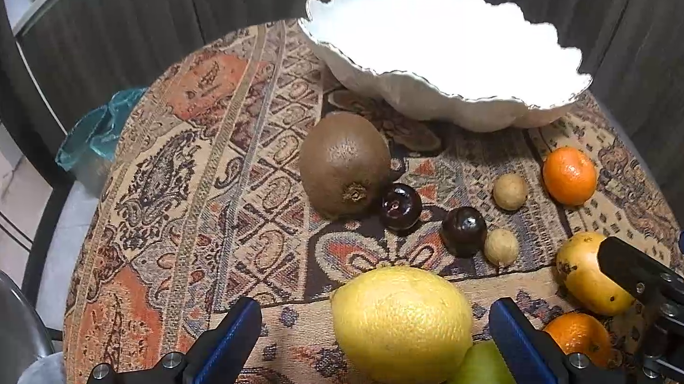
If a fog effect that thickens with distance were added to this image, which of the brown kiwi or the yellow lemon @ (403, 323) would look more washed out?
the brown kiwi
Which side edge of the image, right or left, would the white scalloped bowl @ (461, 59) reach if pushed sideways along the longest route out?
left
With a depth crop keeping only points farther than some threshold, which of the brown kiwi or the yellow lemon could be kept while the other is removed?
the brown kiwi
